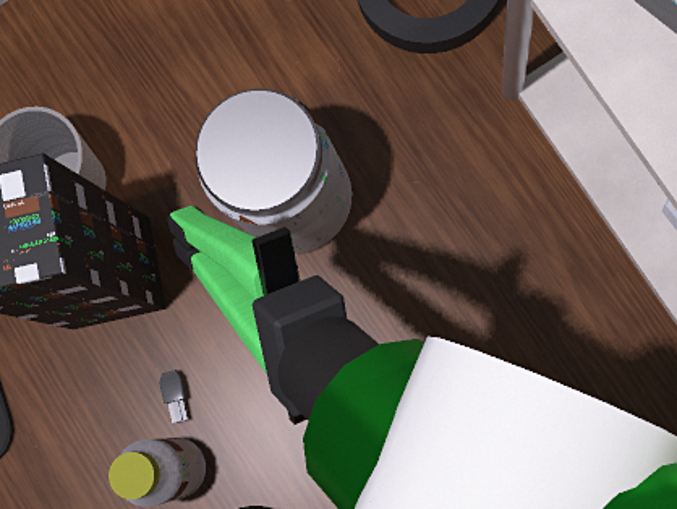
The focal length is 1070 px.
The distance of the jar located at (272, 167) from the surface at (653, 443) is about 0.39 m.
The distance separating the surface at (316, 158) and the surface at (41, 161) is roughly 0.16 m.
As the crow flies, the surface at (651, 436) to the surface at (541, 266) is 0.47 m.
Measured from the camera, the closer of the surface at (651, 436) and the jar located at (272, 167) is the surface at (651, 436).
Along the camera's viewing axis, the surface at (653, 443) is 0.30 m out.
In camera coordinates, the surface at (541, 266) has a depth of 0.77 m.
Seen from the camera, of the surface at (83, 187) and the surface at (363, 488) the further one is the surface at (83, 187).
